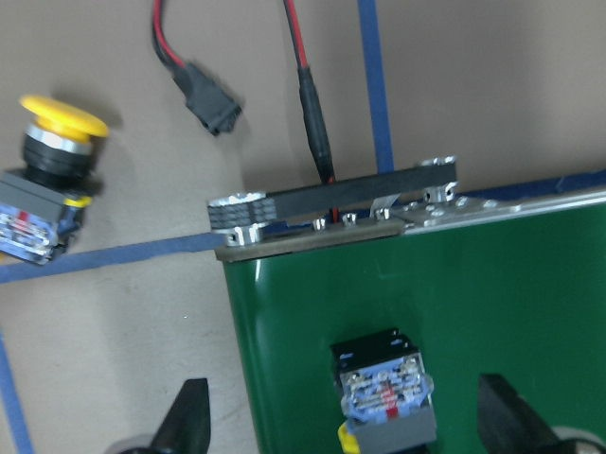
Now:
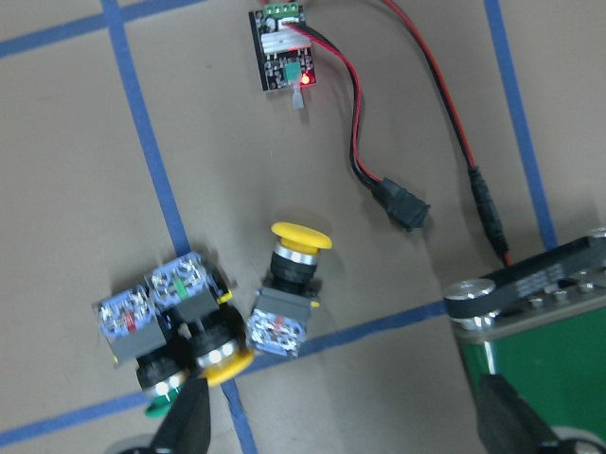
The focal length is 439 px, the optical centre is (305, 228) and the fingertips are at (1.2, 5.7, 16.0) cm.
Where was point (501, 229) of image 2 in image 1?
[327, 146]
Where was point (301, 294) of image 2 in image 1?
[56, 189]
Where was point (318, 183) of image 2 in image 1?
[109, 59]
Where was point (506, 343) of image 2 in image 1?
[268, 265]
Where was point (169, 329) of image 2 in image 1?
out of view
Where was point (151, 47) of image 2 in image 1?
out of view
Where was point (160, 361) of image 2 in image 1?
out of view
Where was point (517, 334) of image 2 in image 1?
[284, 254]
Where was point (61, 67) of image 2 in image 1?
out of view
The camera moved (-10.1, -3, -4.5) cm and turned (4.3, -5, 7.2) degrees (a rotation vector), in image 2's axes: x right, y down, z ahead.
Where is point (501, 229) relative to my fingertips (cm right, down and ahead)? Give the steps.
In image 1: (327, 146)
Lens distortion: small
Corrected for the turn = (327, 146) rotated by (-4.3, 5, -7.2) degrees = (357, 175)
Shift in x = 357 − 501 = -144 px
Pixels from centre = 357 − 305 = 52 px
Depth = (focal length × move right − pixels from centre × move ahead) ÷ shift = (439 × (-10.1) − 52 × (-4.5)) ÷ (-144) = (-4433.9 − (-234)) ÷ (-144) = -4199.9 ÷ (-144) = 29.2 cm
Right of the camera = (x − centre x) × depth ÷ focal length = (501 − 305) × 29.2 ÷ 439 = 13.0 cm
Down from the camera = (y − centre y) × depth ÷ focal length = (229 − 228) × 29.2 ÷ 439 = 0.1 cm
From the fingertips = (right, down, depth) − fingertips = (13.0, 0.1, 29.2) − (1.2, 5.7, 16.0) = (11.8, -5.6, 13.2) cm
If I closed now, would that point be between the fingertips? no
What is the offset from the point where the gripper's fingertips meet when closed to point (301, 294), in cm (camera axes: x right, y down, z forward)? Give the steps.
In image 1: (56, 189)
Lens distortion: small
Corrected for the turn = (56, 189) rotated by (-4.3, 5, -7.2) degrees = (104, 251)
Shift in x = 104 − 301 = -197 px
Pixels from centre = 104 − 305 = -201 px
Depth = (focal length × move right − pixels from centre × move ahead) ÷ shift = (439 × (-10.1) − (-201) × (-4.5)) ÷ (-197) = (-4433.9 − 904.5) ÷ (-197) = -5338.4 ÷ (-197) = 27.1 cm
Right of the camera = (x − centre x) × depth ÷ focal length = (301 − 305) × 27.1 ÷ 439 = -0.2 cm
Down from the camera = (y − centre y) × depth ÷ focal length = (294 − 228) × 27.1 ÷ 439 = 4.1 cm
From the fingertips = (right, down, depth) − fingertips = (-0.2, 4.1, 27.1) − (1.2, 5.7, 16.0) = (-1.4, -1.6, 11.1) cm
If I closed now, would that point be between the fingertips? no
